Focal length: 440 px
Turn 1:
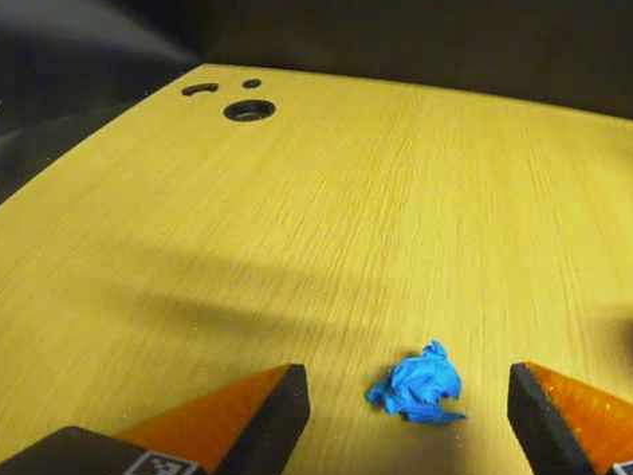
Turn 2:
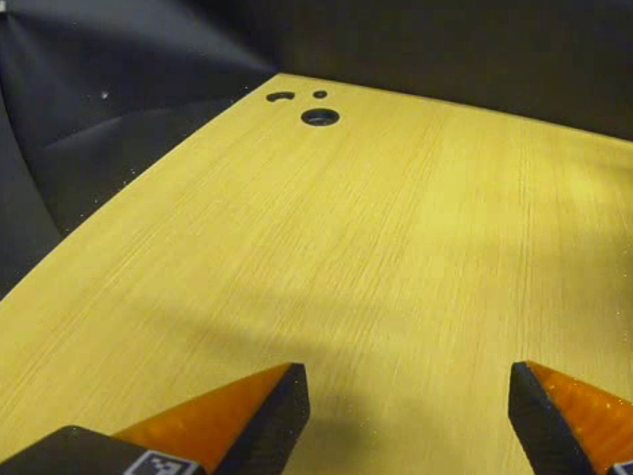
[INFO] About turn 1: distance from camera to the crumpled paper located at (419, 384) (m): 0.178
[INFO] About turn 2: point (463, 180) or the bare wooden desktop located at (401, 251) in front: bare wooden desktop located at (401, 251)
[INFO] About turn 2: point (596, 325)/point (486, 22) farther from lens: point (486, 22)
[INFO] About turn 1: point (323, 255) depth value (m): 0.261
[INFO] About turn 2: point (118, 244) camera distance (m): 0.398
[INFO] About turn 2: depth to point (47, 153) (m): 0.639
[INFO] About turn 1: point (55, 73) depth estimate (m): 0.478
